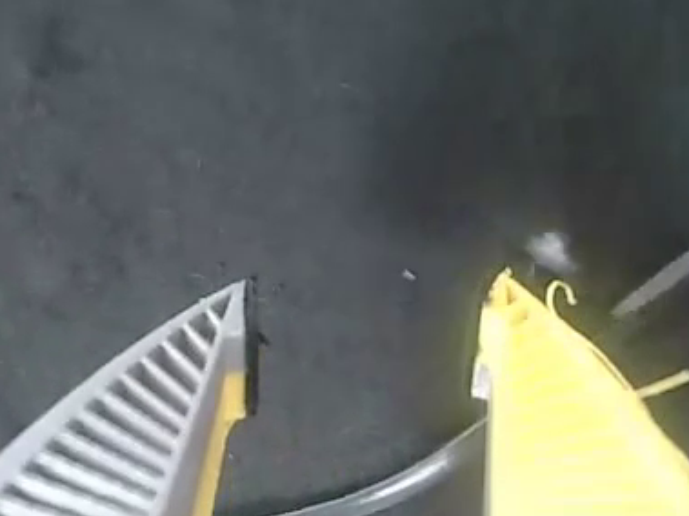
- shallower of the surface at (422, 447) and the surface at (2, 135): the surface at (422, 447)
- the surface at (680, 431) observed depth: 14.4 cm
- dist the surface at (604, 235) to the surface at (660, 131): 2.0 cm
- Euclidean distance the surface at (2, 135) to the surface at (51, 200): 2.0 cm
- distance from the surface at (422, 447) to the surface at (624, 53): 8.2 cm
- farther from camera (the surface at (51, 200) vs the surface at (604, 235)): the surface at (51, 200)
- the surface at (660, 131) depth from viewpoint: 13.6 cm
